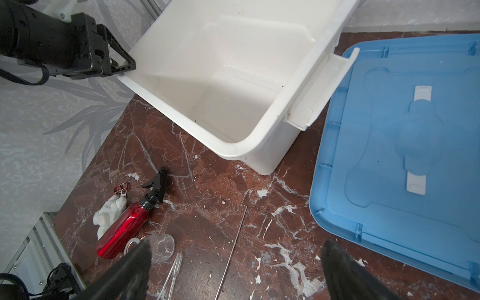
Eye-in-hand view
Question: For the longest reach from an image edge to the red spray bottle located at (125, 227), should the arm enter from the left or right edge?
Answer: right

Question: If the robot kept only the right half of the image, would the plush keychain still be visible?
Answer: no

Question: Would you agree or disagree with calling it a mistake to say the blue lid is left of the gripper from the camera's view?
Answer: agree

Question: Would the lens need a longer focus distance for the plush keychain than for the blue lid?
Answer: yes

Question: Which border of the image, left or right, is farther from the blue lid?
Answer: left

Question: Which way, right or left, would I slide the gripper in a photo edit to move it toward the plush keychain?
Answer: left

